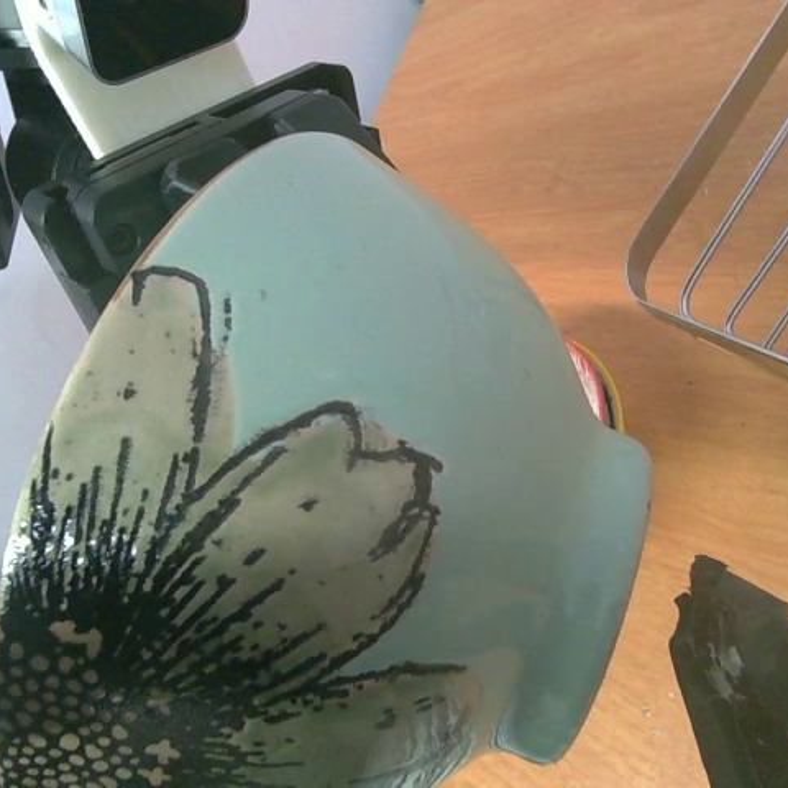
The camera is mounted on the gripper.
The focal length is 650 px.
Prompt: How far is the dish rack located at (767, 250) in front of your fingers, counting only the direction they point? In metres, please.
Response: 0.241 metres

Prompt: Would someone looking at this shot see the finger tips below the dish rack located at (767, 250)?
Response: yes

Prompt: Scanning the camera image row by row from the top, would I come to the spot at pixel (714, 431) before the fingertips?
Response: yes

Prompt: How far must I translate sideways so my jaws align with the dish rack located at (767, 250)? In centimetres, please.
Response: right by 18.9 centimetres

